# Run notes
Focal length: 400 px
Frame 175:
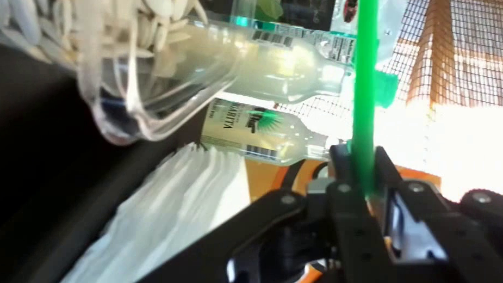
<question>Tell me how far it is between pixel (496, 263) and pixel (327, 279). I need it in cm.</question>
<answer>around 3.7 cm</answer>
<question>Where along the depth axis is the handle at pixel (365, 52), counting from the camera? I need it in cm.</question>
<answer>around 14.8 cm</answer>
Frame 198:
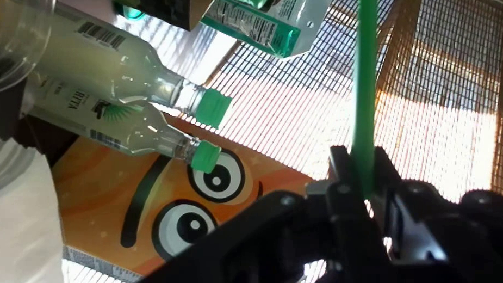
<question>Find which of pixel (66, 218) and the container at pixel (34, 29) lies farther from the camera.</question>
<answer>pixel (66, 218)</answer>
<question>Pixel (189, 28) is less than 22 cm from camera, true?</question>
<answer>no</answer>
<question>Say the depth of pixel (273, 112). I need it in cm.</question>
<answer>around 162.5 cm</answer>
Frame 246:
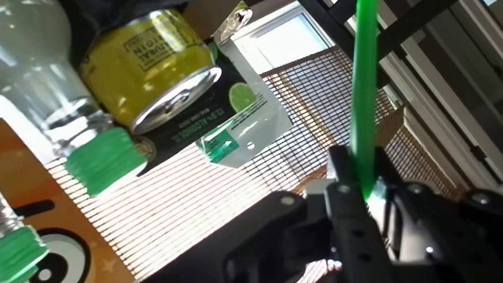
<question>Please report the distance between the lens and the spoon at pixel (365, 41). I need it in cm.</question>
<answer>around 14.6 cm</answer>
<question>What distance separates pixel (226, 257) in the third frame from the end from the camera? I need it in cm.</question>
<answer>around 9.6 cm</answer>
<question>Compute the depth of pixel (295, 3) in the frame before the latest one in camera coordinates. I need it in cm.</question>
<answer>around 57.1 cm</answer>
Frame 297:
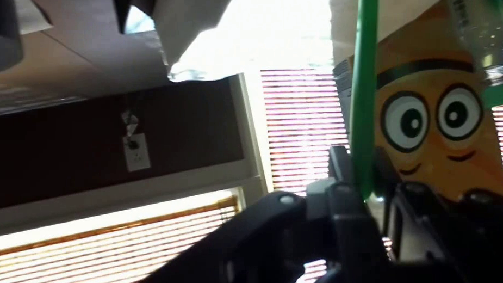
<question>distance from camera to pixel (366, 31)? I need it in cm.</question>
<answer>around 14.7 cm</answer>
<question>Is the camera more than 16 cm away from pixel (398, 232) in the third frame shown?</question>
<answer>no</answer>
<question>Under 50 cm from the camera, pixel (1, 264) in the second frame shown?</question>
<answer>yes</answer>
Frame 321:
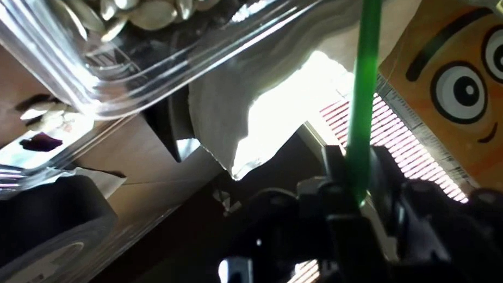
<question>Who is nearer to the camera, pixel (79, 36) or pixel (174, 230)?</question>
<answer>pixel (79, 36)</answer>
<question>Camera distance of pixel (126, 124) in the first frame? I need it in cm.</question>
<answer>around 12.3 cm</answer>
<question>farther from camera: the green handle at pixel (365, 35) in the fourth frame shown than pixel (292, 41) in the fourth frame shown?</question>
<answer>no</answer>
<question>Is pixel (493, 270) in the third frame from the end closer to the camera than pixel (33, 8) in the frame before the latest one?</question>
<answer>yes</answer>
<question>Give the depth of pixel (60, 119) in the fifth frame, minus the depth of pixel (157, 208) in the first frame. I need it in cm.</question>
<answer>5.2 cm</answer>
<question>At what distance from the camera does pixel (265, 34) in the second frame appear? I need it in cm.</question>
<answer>around 59.6 cm</answer>
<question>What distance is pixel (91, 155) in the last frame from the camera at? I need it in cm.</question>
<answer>around 34.4 cm</answer>
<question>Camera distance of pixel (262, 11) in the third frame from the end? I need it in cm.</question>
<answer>around 191.5 cm</answer>
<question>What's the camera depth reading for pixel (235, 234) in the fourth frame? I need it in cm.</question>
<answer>around 10.5 cm</answer>
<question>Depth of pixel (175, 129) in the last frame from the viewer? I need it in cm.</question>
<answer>around 32.1 cm</answer>
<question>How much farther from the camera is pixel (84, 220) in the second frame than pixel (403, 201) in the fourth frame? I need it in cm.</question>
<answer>30.6 cm</answer>
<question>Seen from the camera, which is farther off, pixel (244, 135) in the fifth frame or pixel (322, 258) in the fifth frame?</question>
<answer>pixel (244, 135) in the fifth frame</answer>
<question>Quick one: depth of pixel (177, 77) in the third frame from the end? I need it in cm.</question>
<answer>around 17.8 cm</answer>
